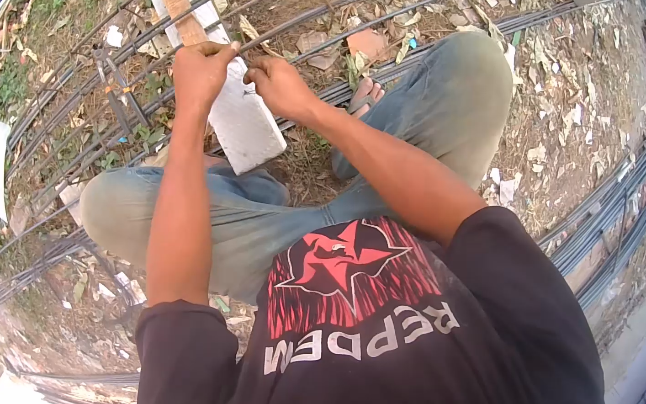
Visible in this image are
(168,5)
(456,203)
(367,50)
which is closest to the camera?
(456,203)

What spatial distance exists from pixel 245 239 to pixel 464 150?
12.51 inches

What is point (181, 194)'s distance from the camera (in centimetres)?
28.9

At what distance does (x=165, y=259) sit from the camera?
0.916ft

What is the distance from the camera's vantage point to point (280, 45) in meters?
0.620

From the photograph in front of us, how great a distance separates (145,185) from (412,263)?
0.345m

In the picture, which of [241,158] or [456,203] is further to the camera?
[241,158]

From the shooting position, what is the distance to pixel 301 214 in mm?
425

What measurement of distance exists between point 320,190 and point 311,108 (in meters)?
0.396

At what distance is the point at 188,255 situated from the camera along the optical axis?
29.3cm

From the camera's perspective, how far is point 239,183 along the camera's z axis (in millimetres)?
540

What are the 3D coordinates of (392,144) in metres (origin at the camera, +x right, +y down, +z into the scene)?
(0.085, -0.068, 0.328)

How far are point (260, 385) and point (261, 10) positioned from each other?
755mm

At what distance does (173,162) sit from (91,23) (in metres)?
0.708

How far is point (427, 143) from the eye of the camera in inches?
13.61

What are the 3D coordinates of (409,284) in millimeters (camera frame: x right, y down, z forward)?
(82, 76, 246)

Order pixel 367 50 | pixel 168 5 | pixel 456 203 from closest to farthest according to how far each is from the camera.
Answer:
1. pixel 456 203
2. pixel 168 5
3. pixel 367 50

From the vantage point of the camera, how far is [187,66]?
303mm

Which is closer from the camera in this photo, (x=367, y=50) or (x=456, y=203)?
(x=456, y=203)

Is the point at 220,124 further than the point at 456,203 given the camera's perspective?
Yes

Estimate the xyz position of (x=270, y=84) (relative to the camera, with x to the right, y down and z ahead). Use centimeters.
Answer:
(-6.7, -15.6, 34.8)

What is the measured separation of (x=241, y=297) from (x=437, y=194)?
33.4 centimetres

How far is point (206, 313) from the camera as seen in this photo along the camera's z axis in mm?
272
